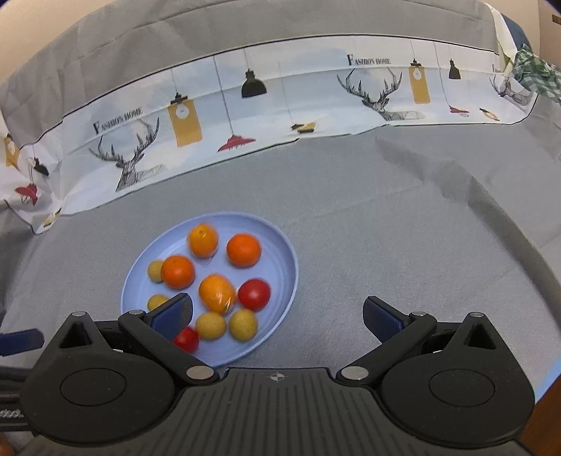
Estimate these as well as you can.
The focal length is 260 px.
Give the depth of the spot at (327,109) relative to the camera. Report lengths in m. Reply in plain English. I'd say 0.56 m.
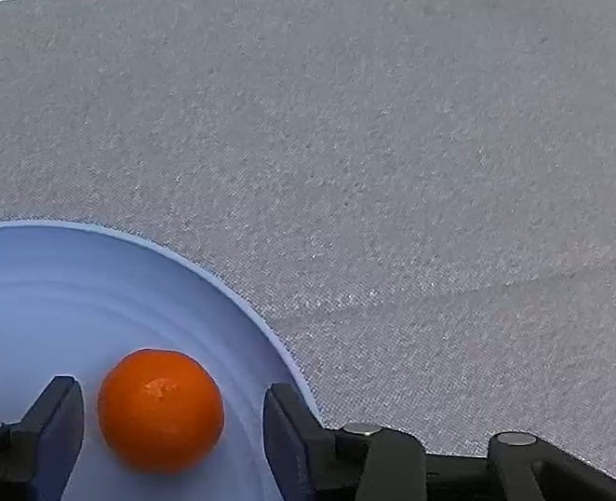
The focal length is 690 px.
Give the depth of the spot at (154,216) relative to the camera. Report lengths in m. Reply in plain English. I'd say 0.26 m.
